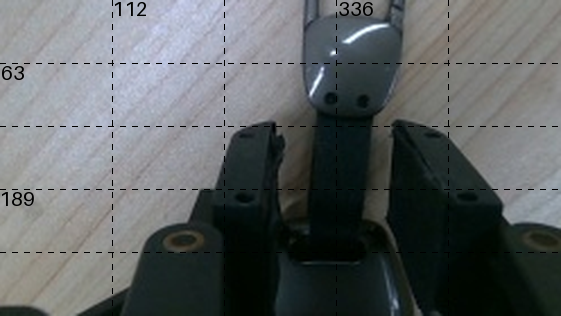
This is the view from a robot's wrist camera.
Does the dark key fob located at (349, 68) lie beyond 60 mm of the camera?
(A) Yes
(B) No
(A) Yes
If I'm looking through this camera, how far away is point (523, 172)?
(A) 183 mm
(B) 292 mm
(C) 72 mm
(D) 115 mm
(D) 115 mm
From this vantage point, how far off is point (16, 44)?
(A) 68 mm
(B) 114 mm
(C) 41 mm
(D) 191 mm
(B) 114 mm
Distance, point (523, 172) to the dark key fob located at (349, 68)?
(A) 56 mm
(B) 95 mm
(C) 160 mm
(A) 56 mm
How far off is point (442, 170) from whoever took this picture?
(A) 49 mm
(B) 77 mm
(B) 77 mm
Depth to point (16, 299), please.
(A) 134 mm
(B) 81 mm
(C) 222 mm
(A) 134 mm
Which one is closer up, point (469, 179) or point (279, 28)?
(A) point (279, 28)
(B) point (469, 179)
(B) point (469, 179)
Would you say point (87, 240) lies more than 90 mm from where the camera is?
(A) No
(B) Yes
(B) Yes
